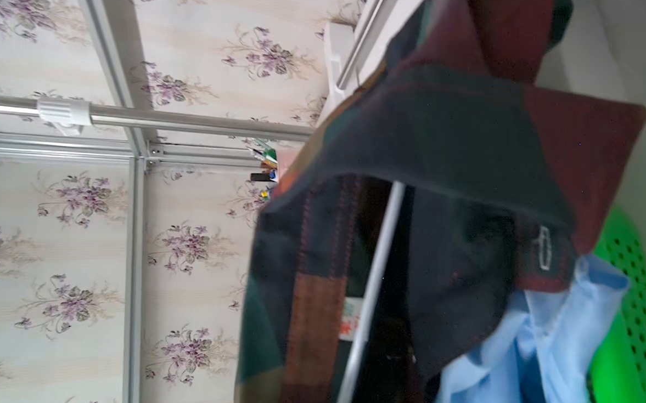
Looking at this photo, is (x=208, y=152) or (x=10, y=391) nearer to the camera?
(x=10, y=391)

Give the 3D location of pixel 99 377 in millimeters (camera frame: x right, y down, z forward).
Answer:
(-445, 334, 768)

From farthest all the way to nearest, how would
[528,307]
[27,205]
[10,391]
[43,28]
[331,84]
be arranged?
1. [27,205]
2. [10,391]
3. [43,28]
4. [331,84]
5. [528,307]

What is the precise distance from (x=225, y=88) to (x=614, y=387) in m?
0.80

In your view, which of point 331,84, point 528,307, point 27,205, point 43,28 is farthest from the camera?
point 27,205

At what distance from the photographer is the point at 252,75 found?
77.5cm

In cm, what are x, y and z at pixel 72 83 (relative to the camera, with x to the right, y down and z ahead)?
(-45.8, -19.9, 77.3)

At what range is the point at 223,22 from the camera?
0.67m

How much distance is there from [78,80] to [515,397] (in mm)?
860

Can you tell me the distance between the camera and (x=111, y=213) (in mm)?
891

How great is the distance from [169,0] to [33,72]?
0.30m

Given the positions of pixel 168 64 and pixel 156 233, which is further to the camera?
pixel 156 233

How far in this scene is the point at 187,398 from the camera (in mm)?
790

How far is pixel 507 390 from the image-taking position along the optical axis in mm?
159

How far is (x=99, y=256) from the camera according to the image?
0.85m

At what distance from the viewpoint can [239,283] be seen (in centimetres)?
90.7

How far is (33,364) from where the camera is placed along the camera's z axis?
29.70 inches

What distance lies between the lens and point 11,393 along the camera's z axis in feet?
2.39

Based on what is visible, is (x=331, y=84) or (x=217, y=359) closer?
(x=331, y=84)

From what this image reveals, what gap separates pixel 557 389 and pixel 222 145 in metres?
0.91

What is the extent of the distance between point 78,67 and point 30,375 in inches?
21.50

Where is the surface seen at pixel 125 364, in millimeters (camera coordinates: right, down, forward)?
(-392, 311, 765)

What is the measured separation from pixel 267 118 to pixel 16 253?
570mm
